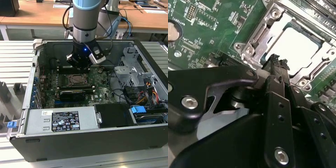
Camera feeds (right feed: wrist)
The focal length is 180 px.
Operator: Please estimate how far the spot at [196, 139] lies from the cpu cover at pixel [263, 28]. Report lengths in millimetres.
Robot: Around 125 mm, point to point.
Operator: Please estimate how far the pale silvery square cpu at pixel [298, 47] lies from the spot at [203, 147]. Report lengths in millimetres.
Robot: Around 138 mm, point to point.
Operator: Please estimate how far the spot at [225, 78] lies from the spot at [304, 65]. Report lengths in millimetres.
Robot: Around 114 mm, point to point.
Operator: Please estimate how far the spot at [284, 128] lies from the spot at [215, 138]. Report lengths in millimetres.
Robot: Around 29 mm, point to point.
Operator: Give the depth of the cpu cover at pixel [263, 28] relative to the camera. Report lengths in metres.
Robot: Somewhere near 0.167 m.
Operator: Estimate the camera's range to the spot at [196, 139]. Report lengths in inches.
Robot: Depth: 2.8 in.
